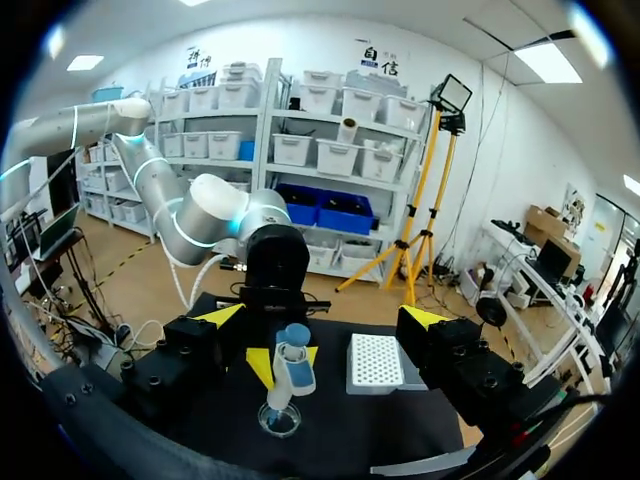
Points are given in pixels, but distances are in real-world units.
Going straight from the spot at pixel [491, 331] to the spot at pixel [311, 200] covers 7 feet.
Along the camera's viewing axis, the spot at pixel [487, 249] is 7 feet out.
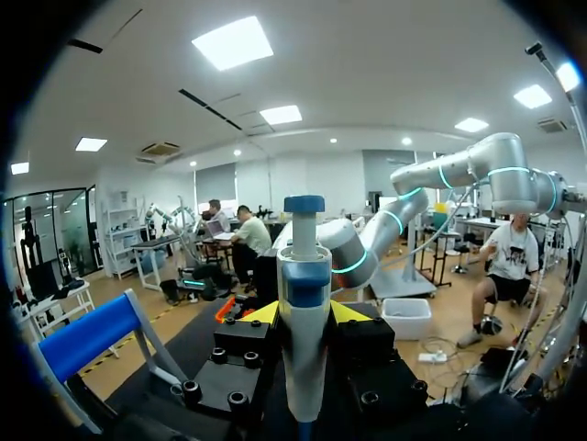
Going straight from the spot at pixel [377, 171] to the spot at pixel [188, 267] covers 17 feet.
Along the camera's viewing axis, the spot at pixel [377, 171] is 17 feet out.
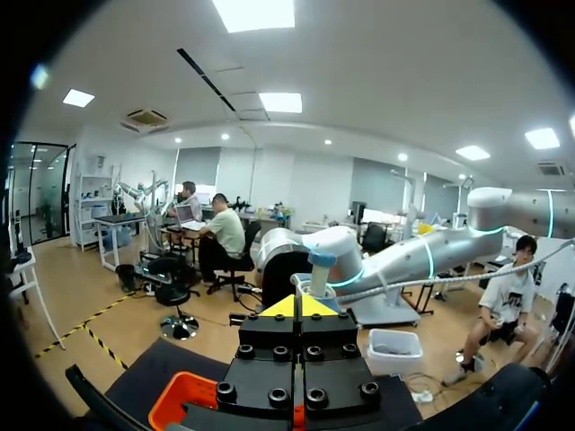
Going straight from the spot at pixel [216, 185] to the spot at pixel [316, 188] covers 9 feet.
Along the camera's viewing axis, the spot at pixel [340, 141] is 12 feet out.
